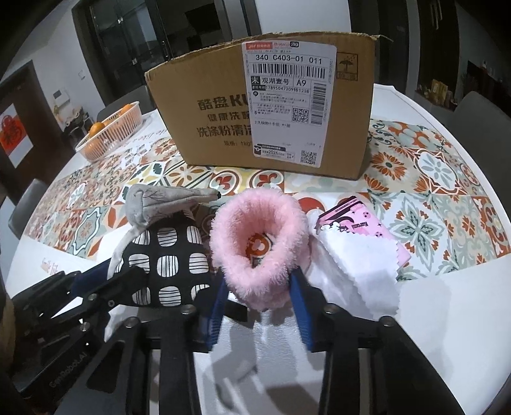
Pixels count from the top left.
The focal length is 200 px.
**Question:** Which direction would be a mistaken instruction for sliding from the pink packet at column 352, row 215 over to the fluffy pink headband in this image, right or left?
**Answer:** right

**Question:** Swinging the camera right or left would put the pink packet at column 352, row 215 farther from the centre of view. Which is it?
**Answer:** left

